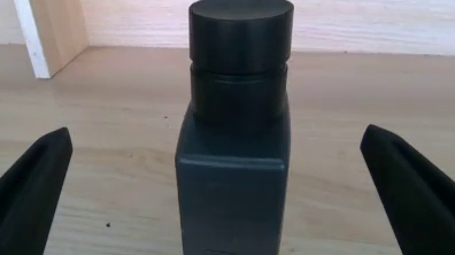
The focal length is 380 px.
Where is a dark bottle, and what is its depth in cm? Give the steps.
Pixel: (232, 154)
Edges: (175, 161), (288, 167)
Apparent size = sqrt((288 - 175)^2 + (167 - 161)^2) = 113 px
Real size ≈ 3.0 cm
Depth = focal length * real size / apparent size = 380 * 3.0 / 113 = 10.1 cm
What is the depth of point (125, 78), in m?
0.376
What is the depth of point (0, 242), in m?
0.075
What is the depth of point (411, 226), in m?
0.096
